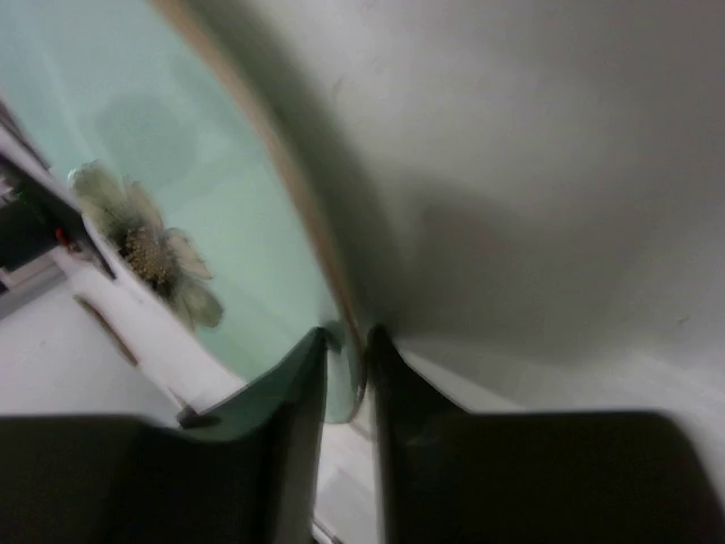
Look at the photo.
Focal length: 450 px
Question: Depth estimate for the plate near [171, 170], please. Use mm.
Answer: 168

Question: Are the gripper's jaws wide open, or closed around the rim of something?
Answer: closed around a rim

Question: how far apart the plate near [171, 170] and the spot at pixel [93, 299]
Use mm.
Answer: 455

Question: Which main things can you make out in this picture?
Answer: a plate, dark gripper jaws, a pale surface

Question: Can you tell me which is farther away, the spot at pixel [409, 245] or the spot at pixel [93, 299]?
Answer: spot at pixel [93, 299]

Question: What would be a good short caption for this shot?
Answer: Gripper holding a flower-patterned plate by its edge

Question: Which is closest to the camera between the spot at pixel [32, 19] and the spot at pixel [398, 399]?
Answer: spot at pixel [398, 399]

